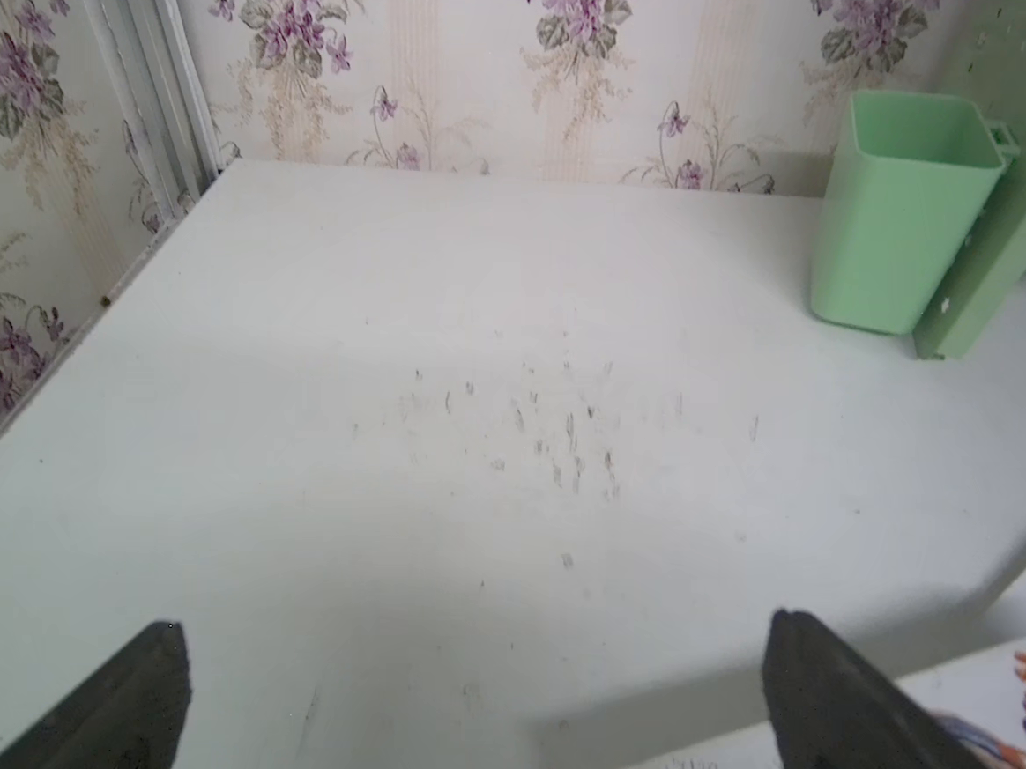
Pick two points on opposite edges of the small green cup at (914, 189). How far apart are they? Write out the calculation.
Real span ~ 13.0 cm
Edge pixels: (875, 332), (940, 95)
Span in the image = sqrt((940 - 875)**2 + (332 - 95)**2) = 246 px
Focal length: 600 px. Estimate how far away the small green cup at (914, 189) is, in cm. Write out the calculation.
Depth = focal length * real span / span in the image = 600 * 13.0 / 246 = 31.7 cm
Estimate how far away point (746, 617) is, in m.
0.231
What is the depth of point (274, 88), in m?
0.494
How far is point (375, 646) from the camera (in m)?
0.223
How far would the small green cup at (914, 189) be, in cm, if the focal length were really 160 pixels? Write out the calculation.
Depth = focal length * real span / span in the image = 160 * 13.0 / 246 = 8.5 cm
